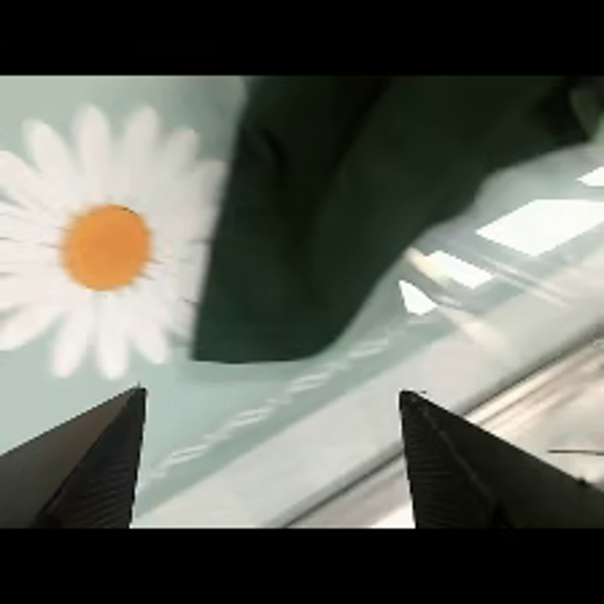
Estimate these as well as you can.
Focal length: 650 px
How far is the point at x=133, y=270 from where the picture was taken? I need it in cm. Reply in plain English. 28 centimetres from the camera.
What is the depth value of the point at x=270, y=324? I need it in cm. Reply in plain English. That's 31 centimetres.
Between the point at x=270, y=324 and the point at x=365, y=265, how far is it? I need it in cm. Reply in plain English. Roughly 6 centimetres.
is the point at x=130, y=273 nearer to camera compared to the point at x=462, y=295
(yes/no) Yes.
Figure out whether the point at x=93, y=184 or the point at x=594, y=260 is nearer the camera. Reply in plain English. That would be the point at x=93, y=184.
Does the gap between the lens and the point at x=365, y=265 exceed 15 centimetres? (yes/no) Yes.
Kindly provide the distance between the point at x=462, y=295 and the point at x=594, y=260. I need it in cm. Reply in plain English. My estimate is 9 centimetres.
